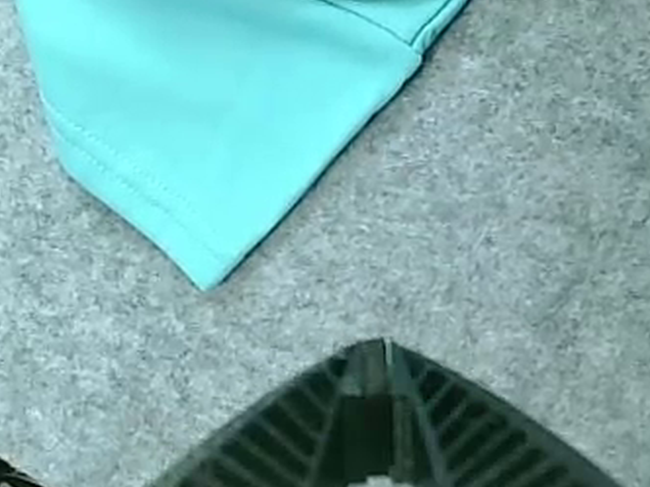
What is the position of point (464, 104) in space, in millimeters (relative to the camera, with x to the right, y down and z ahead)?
(42, -42, 265)

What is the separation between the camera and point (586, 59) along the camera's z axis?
0.828 feet

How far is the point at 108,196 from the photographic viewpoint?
0.299 metres

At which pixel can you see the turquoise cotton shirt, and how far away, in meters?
(228, 34), 0.280 meters

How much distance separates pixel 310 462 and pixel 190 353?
20.0 centimetres

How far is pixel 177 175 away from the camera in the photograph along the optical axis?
0.291 metres

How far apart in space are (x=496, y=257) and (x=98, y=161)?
132 mm

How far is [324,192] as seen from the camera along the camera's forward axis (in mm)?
282

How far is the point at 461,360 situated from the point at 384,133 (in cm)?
7.5

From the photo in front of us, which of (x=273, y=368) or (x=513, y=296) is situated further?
(x=273, y=368)

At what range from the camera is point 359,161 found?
0.278 metres

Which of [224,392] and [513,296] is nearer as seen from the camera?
[513,296]

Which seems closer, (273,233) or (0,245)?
(273,233)

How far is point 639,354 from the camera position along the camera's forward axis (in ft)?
0.831

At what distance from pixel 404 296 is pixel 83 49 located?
0.420 feet

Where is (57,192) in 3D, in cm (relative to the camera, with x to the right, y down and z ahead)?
(-8.9, -1.7, 31.3)

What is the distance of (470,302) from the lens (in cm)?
26.9

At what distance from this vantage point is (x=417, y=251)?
274 millimetres
